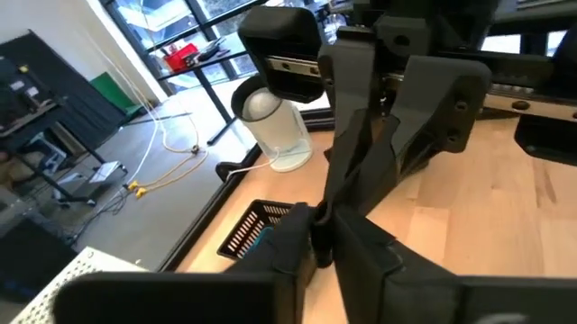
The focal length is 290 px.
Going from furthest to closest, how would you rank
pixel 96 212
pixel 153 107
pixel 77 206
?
pixel 153 107 > pixel 77 206 > pixel 96 212

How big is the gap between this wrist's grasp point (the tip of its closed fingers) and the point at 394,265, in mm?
49

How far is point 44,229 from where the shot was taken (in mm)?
2259

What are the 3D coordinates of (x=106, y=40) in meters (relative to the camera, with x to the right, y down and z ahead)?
(-2.710, -1.840, 4.248)

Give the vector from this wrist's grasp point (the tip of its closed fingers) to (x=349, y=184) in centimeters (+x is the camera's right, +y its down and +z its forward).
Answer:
(1.4, -1.1, 1.2)

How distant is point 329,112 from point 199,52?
229.7 cm

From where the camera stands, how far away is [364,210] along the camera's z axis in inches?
4.93

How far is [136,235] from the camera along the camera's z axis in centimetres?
229.4

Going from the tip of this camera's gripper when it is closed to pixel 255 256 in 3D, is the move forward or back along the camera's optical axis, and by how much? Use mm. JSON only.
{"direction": "back", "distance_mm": 44}

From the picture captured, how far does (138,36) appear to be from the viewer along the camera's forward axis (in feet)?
14.257

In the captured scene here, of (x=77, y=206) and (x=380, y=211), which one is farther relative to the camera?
(x=77, y=206)

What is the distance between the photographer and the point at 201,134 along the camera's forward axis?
133.18 inches

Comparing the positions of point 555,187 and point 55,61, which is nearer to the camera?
point 555,187

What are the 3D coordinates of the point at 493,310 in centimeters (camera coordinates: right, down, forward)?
(2.5, 1.8, 3.6)

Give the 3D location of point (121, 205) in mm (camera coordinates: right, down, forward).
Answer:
(-1638, 394, 2796)

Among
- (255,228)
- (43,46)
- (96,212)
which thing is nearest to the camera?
(255,228)

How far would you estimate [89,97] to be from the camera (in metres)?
3.985

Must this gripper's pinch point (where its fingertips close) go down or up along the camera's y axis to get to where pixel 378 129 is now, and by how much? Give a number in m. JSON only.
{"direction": "up", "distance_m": 0.038}

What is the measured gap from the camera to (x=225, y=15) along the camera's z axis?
3735 millimetres

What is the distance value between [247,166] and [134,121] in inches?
192.59

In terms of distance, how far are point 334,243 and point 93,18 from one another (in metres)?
5.348

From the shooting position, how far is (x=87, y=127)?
3.883 metres

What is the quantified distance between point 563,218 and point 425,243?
0.153m

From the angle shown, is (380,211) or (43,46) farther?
(43,46)

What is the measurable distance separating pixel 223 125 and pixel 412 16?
3309 mm

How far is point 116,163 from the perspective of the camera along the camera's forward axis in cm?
342.1

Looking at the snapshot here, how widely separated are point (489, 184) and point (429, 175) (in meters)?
0.082
